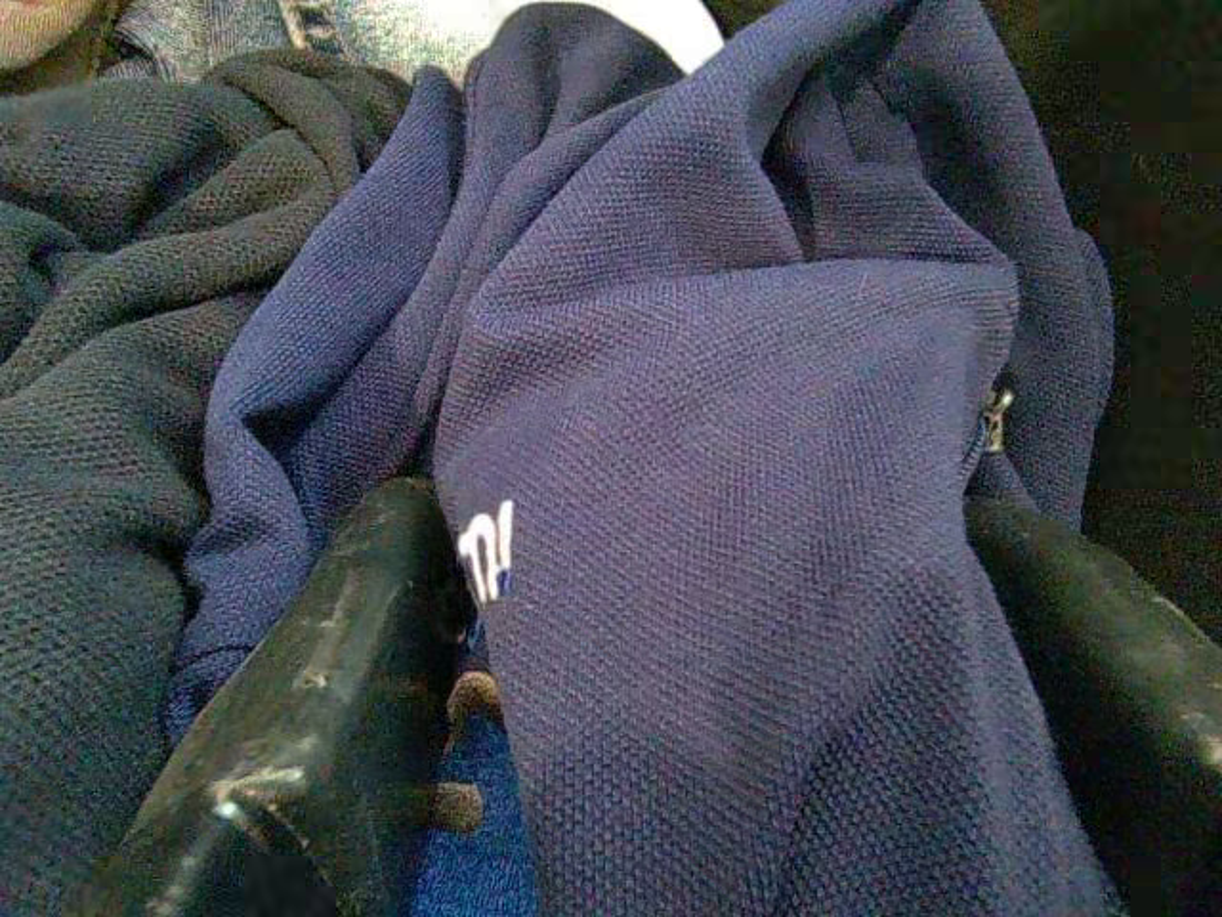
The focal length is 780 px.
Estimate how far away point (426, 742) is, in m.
0.068
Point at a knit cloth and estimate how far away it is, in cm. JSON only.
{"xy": [159, 201], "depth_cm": 10.5}
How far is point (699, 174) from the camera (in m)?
0.088
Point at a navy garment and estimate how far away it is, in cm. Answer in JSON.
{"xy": [690, 329], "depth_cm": 7.7}
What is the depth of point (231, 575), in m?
0.081
